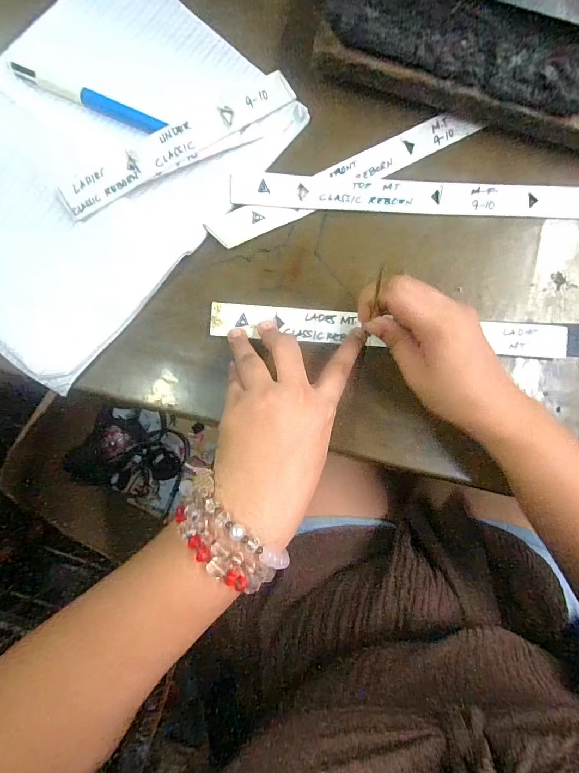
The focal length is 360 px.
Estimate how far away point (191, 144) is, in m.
0.269
